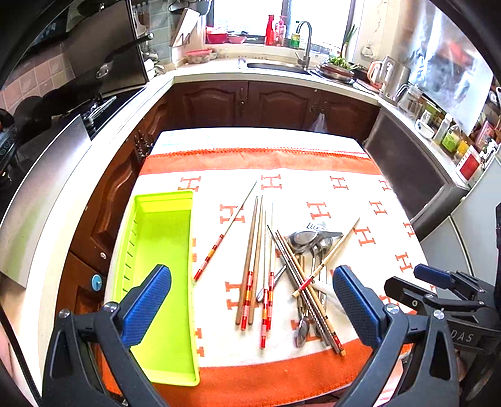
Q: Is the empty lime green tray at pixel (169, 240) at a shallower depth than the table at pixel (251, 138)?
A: yes
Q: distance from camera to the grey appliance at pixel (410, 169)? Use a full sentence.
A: The grey appliance at pixel (410, 169) is at a depth of 63.6 cm.
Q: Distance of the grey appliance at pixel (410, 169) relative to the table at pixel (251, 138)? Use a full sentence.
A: The table at pixel (251, 138) and the grey appliance at pixel (410, 169) sit about 74.4 cm from each other.
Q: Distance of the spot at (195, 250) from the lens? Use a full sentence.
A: The distance from the camera to the spot at (195, 250) comes out to 30.4 cm.
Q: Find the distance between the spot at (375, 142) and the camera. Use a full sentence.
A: The estimated depth of the spot at (375, 142) from the camera is 87.2 cm.
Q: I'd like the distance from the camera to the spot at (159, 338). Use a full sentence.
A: The distance from the camera to the spot at (159, 338) is 21.1 cm.
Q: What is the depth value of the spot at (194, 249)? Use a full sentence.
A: The spot at (194, 249) has a depth from the camera of 30.6 cm.
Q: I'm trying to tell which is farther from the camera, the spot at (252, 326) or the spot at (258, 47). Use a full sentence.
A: Comparing the spot at (258, 47) and the spot at (252, 326), the more distant object is the spot at (258, 47).
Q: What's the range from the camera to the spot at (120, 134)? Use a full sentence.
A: The distance from the camera to the spot at (120, 134) comes out to 36.6 cm.
